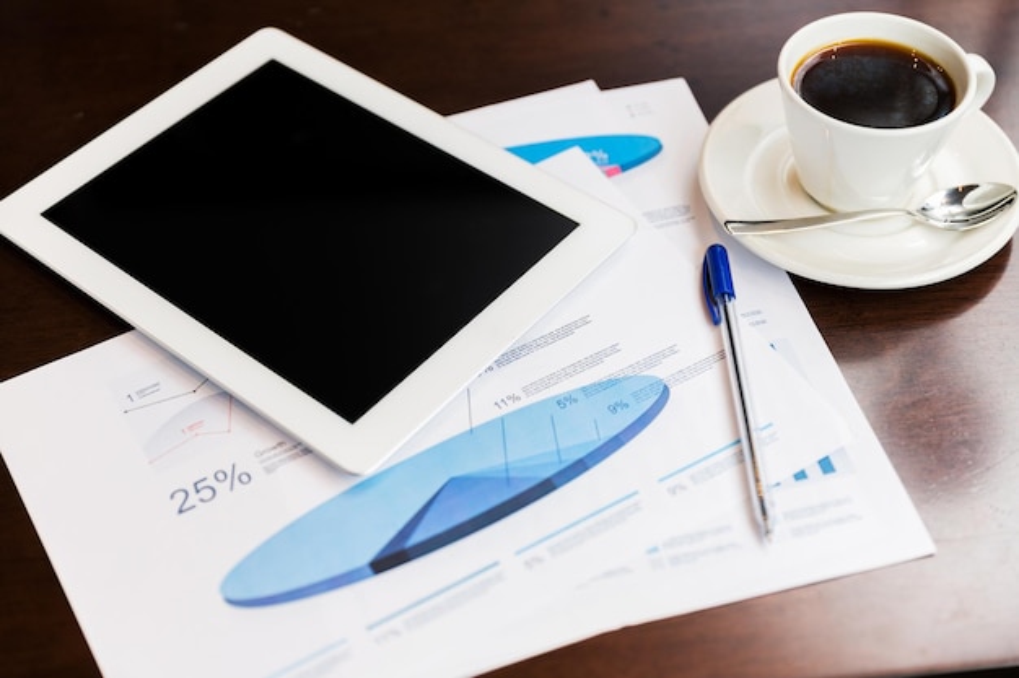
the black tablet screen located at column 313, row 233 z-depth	63cm
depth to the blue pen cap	61cm
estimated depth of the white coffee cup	60cm
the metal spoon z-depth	63cm
